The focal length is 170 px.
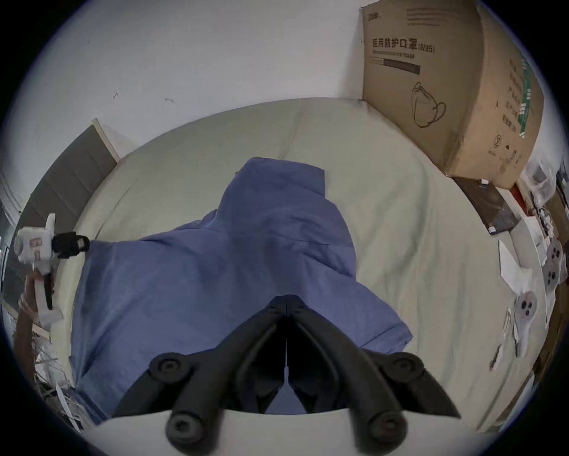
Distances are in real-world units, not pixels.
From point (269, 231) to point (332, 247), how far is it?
75 millimetres

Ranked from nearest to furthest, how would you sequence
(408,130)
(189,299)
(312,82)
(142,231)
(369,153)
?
(189,299)
(142,231)
(369,153)
(408,130)
(312,82)

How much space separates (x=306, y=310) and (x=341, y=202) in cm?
17.9

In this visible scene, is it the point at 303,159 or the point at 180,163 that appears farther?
the point at 180,163

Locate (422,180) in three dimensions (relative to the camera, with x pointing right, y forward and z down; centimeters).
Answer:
(26.3, 24.3, -9.0)

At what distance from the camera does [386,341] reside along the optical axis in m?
0.12

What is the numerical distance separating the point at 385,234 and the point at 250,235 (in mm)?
171

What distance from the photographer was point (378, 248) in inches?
7.21

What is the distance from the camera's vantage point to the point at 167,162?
1.318 feet

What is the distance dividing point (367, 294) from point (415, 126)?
480 mm

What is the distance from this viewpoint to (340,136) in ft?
1.14

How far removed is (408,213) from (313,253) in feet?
0.53

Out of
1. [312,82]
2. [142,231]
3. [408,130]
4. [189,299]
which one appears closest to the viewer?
[189,299]

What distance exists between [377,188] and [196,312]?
30.3cm

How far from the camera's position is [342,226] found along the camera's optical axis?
0.636 feet

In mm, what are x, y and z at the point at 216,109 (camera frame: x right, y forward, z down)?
(-326, 633, -564)

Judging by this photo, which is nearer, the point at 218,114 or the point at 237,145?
the point at 237,145

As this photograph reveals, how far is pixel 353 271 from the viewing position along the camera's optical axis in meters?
0.17

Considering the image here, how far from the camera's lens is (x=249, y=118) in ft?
1.61

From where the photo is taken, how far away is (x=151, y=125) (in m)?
0.62

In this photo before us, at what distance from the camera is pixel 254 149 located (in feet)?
1.14

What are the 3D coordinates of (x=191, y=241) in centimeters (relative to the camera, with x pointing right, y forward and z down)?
(-11.8, 19.4, 1.7)

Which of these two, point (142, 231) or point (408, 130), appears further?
point (408, 130)
